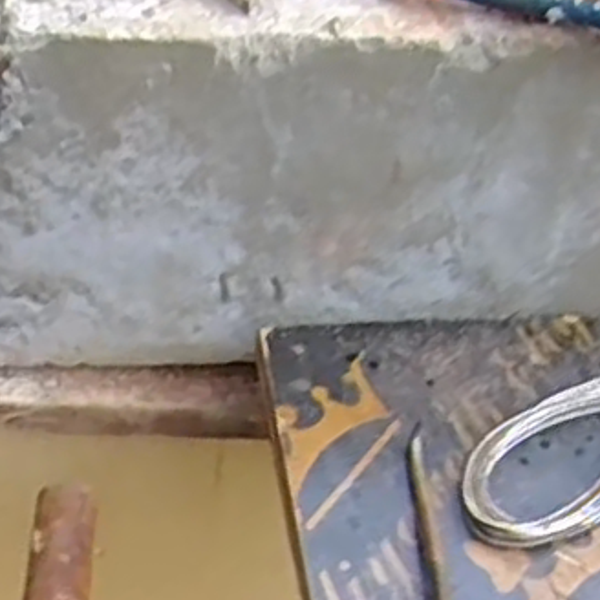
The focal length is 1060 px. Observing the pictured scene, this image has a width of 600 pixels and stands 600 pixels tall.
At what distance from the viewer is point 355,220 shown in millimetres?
767

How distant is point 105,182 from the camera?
2.350ft

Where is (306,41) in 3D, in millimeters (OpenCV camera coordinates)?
(4, -164, 666)

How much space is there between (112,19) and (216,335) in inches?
10.81

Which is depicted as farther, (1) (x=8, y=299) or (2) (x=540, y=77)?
(1) (x=8, y=299)

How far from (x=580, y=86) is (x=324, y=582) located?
36.3 centimetres

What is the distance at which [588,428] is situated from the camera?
0.775 meters

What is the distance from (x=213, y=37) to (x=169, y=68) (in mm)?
34

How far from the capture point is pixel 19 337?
2.635 ft

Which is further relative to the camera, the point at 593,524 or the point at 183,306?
the point at 183,306

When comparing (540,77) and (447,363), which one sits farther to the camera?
(447,363)

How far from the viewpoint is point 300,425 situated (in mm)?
733

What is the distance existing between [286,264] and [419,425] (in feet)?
0.499

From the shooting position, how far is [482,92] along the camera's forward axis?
0.713 m

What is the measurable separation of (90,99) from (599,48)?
33.0cm

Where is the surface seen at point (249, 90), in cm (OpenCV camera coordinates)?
(-3.3, -13.6, 68.3)

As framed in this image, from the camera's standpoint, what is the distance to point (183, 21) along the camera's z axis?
26.08 inches

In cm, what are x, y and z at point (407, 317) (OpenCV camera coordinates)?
(8.3, 1.3, 83.9)

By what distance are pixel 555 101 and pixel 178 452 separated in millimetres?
467

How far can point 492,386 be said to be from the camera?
0.786m

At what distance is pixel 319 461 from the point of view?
2.350ft
